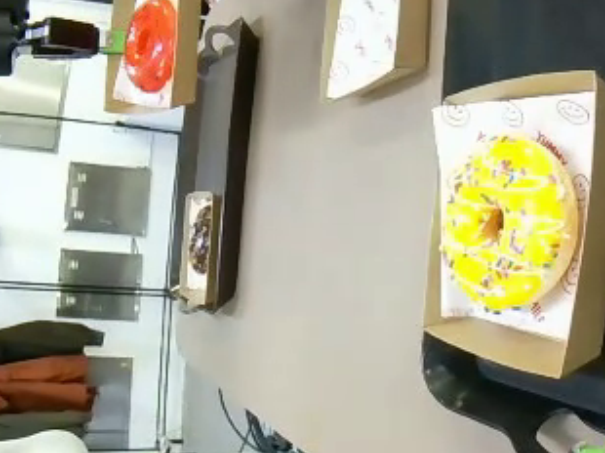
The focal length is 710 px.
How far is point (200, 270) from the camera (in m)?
0.903
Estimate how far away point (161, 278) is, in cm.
421.4
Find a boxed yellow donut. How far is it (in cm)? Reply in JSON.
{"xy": [529, 147], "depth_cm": 34.9}
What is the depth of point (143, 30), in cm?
62.0
